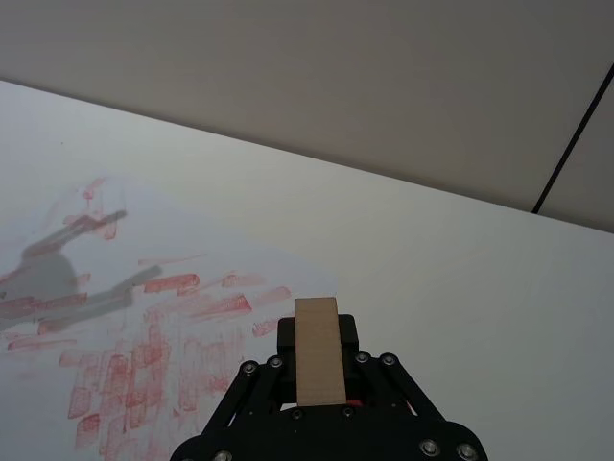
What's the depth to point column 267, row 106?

~417 millimeters.

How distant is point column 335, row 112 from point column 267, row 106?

~80 millimeters.

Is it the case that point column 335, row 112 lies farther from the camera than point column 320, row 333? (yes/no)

Yes.

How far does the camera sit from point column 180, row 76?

~439 millimeters.

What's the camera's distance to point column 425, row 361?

~248 millimeters.

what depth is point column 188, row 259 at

~306 millimeters.

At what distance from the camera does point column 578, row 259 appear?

~314 millimeters.

